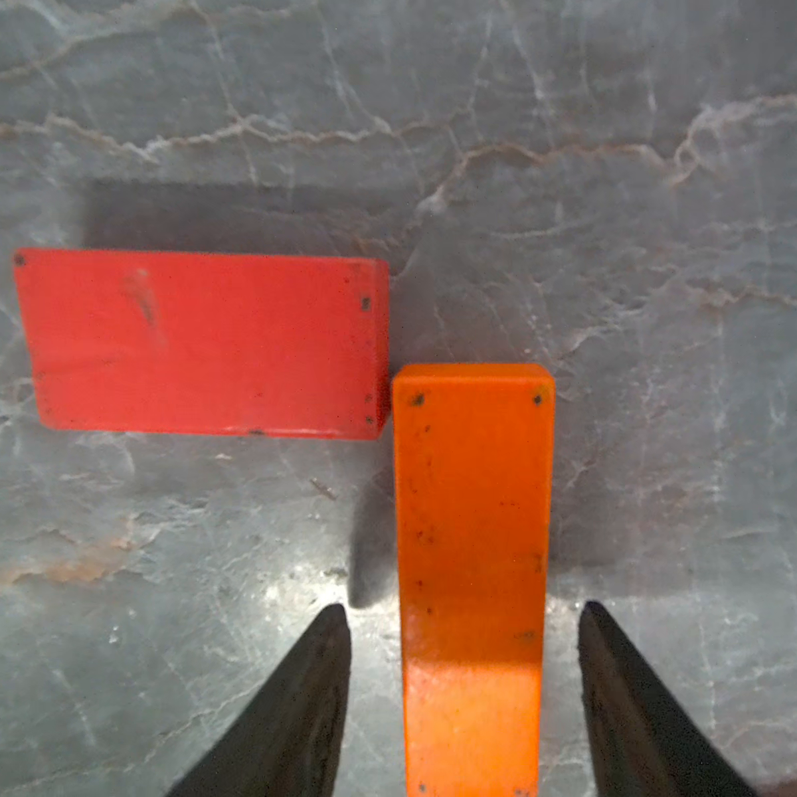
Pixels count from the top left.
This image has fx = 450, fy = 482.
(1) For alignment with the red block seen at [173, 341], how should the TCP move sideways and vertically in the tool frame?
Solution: Left: 0.052 m and up: 0.059 m
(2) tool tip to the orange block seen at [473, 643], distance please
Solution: 0.016 m
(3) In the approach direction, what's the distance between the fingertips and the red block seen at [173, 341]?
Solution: 0.010 m
